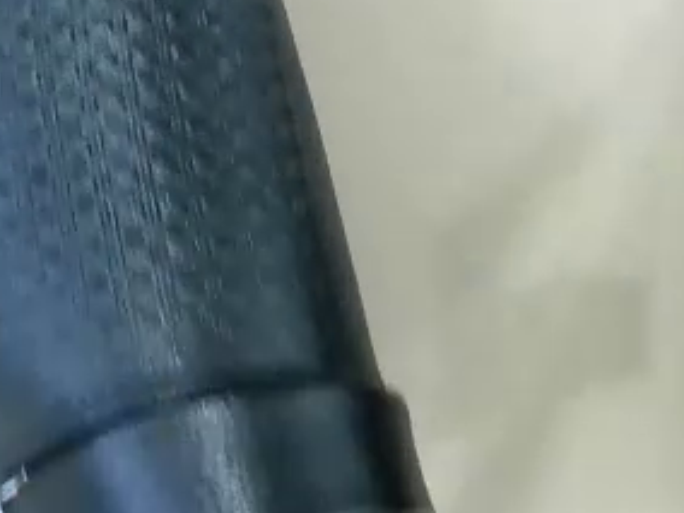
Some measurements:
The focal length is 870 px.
**From the viewpoint of this shot, is the spot at pixel (292, 323) under 270 mm away?**
yes

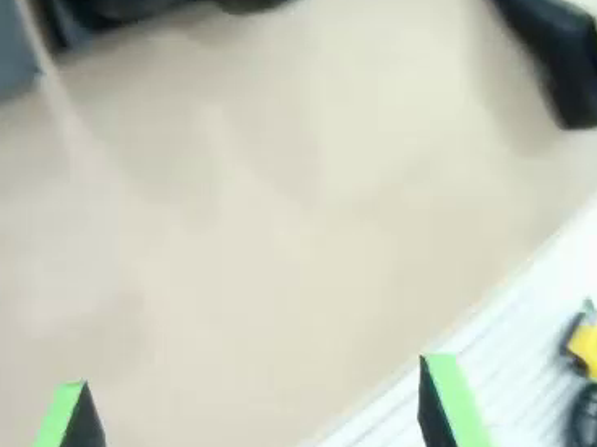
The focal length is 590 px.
**From the viewpoint of this shot, is the spot at pixel (474, 324) under 1000 mm away?**
yes

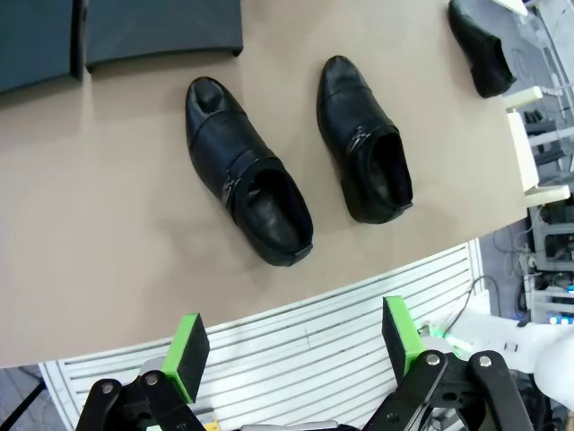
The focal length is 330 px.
**From the viewpoint of this shot, is the spot at pixel (122, 344) under 210 mm away?**
no

